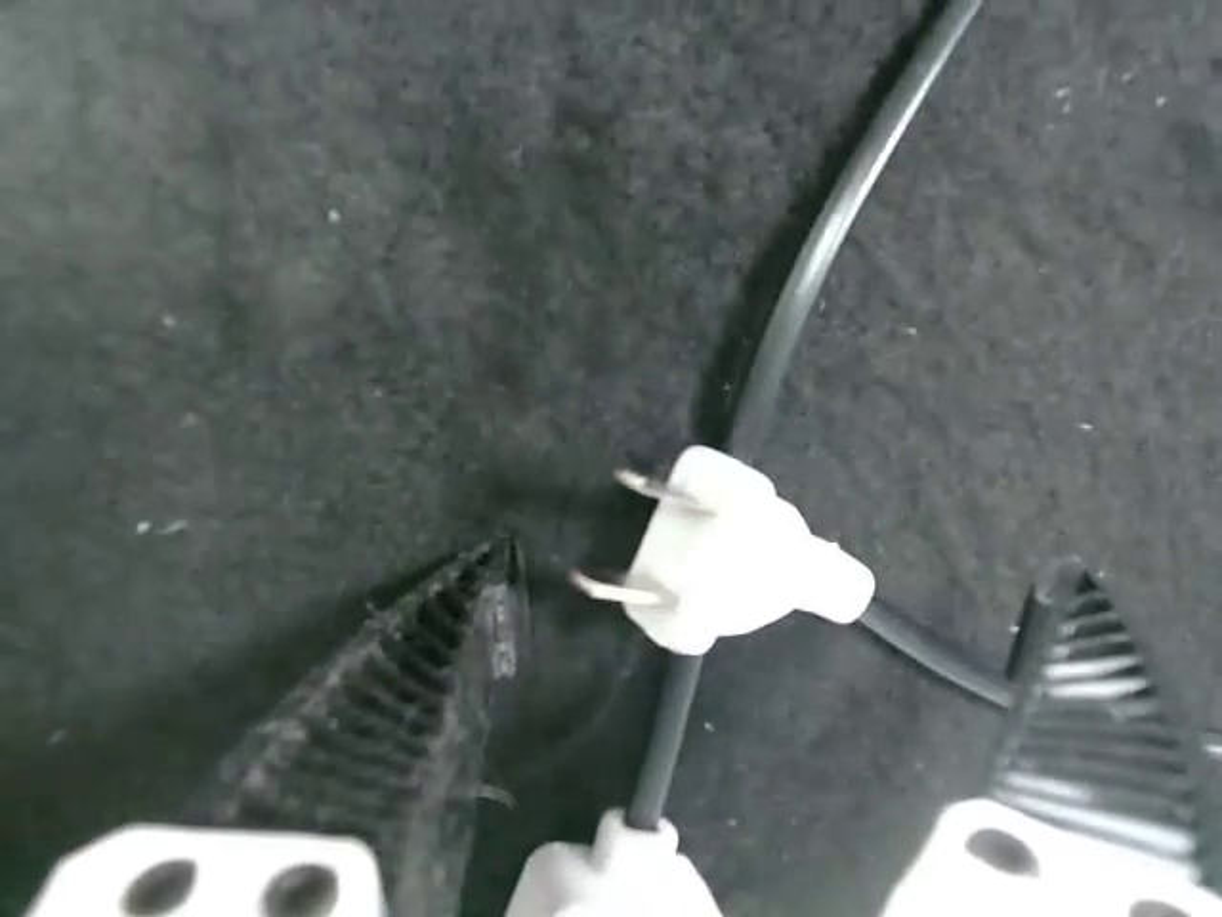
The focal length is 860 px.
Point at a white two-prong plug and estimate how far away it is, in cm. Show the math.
Position in the image: (728, 562)
Endpoints: (665, 647), (776, 491)
Apparent size = sqrt((776 - 665)^2 + (647 - 491)^2) = 191 px
Actual size ≈ 2.5 cm
Depth = focal length * actual size / apparent size = 860 * 2.5 / 191 = 11.3 cm
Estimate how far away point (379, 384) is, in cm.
10.7
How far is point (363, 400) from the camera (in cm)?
10.7
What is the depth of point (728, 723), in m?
0.134
